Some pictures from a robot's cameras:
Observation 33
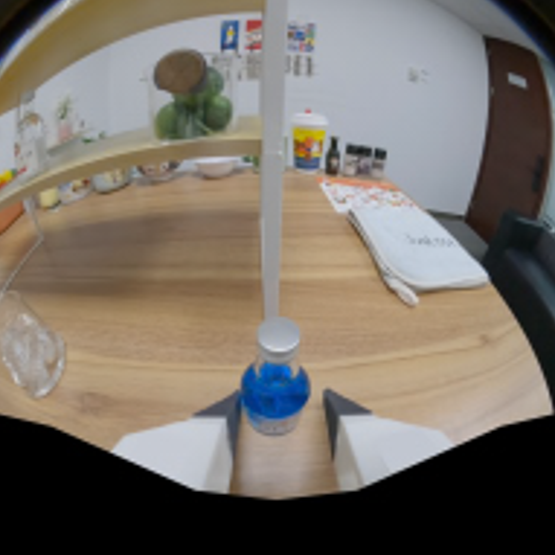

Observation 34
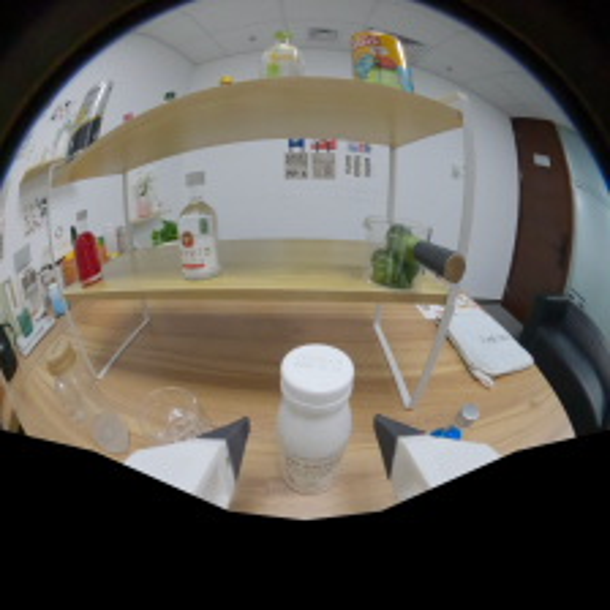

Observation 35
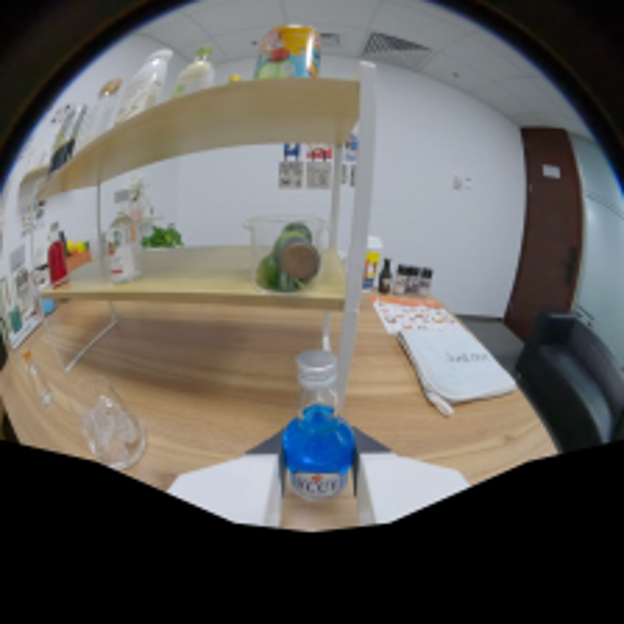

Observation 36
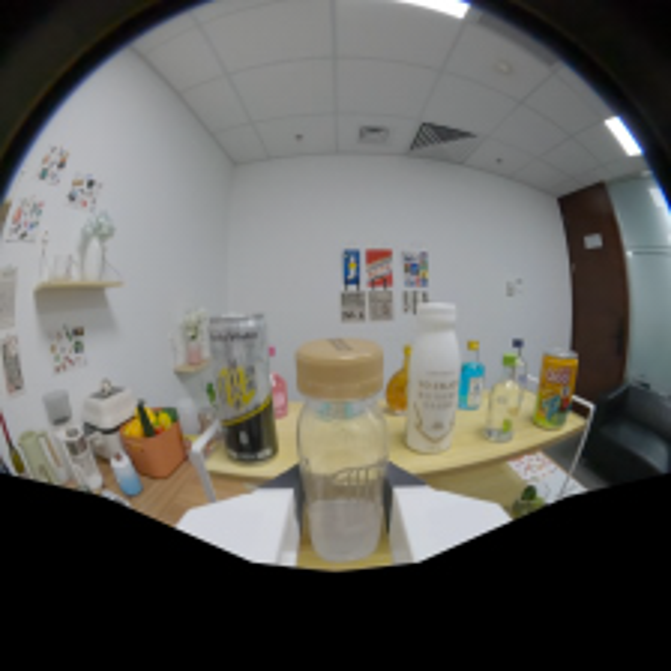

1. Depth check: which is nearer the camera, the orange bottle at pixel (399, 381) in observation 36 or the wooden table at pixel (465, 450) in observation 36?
the wooden table
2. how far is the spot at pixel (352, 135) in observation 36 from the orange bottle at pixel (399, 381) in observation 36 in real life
208.6cm
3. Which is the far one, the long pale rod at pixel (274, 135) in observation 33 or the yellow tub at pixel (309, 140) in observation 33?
the yellow tub
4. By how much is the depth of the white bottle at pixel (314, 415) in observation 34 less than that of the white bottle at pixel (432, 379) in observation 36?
11.6cm
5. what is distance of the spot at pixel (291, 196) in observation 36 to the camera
192.7cm
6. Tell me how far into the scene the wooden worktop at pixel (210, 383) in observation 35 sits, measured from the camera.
30.7cm
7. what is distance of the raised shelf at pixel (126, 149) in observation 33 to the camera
12.8cm
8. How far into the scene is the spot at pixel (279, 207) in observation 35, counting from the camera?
183.5cm
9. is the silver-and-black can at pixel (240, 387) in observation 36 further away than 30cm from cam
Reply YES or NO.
NO
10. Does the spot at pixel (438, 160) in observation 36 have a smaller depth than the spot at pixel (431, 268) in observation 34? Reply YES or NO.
NO
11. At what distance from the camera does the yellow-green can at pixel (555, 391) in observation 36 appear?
21.7cm
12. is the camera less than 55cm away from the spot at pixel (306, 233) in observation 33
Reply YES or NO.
YES
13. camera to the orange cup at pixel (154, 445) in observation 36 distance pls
54.3cm
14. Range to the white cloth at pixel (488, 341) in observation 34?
34.7cm
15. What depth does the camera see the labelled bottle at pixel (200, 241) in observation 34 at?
18.5cm
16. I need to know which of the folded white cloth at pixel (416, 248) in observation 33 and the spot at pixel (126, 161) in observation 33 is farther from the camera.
the folded white cloth at pixel (416, 248) in observation 33
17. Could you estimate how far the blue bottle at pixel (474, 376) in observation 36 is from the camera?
32.1cm
